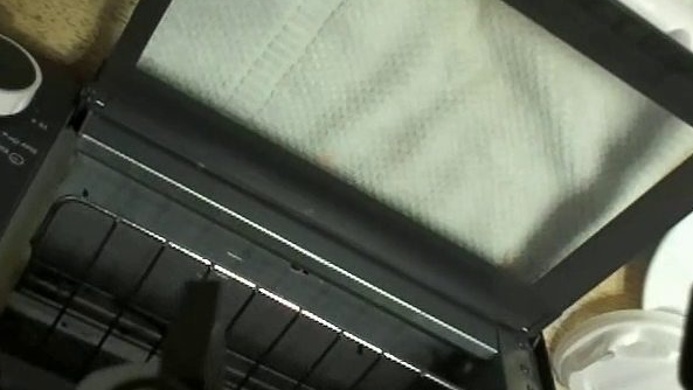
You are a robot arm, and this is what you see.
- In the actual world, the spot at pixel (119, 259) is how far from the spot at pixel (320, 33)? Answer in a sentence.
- They're about 14.6 centimetres apart.
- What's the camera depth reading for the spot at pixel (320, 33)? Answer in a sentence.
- I'd estimate 41.9 centimetres.
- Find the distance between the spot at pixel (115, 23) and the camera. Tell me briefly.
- Looks like 41.2 centimetres.
